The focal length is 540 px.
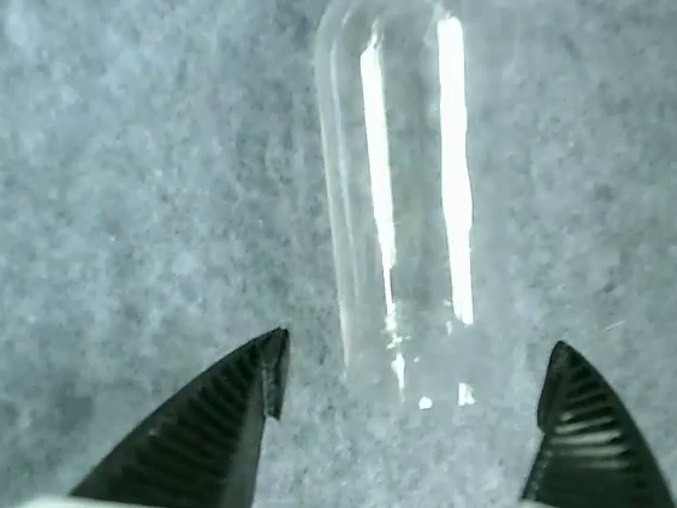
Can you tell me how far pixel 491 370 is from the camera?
167 mm

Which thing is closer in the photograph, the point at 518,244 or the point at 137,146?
the point at 137,146

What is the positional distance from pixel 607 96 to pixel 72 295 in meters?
0.159

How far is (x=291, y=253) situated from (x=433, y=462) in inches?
3.12

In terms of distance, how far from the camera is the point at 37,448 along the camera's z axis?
5.65 inches

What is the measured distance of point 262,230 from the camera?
0.479 feet

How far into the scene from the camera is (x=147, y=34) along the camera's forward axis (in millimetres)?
133

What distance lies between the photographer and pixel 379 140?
0.148 meters

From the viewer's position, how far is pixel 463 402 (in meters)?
0.167

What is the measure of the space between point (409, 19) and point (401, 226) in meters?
0.056

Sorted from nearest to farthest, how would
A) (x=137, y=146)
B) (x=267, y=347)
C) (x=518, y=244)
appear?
(x=267, y=347) → (x=137, y=146) → (x=518, y=244)

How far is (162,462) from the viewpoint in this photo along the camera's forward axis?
86mm

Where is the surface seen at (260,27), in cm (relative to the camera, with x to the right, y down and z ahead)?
(-2.0, -5.8, 13.7)

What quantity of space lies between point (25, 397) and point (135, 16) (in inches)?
3.95

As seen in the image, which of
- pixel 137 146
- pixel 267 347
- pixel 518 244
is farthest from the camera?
pixel 518 244

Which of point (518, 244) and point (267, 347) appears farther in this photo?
point (518, 244)

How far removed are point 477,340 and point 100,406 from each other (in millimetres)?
108

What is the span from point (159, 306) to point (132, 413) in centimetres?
3.0

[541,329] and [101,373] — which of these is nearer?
[101,373]

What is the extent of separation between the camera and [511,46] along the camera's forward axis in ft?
0.495

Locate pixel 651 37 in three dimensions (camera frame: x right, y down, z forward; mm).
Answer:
(92, -63, 159)

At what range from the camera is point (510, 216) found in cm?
16.0

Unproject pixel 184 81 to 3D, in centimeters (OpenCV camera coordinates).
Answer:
(-3.9, -4.3, 13.6)
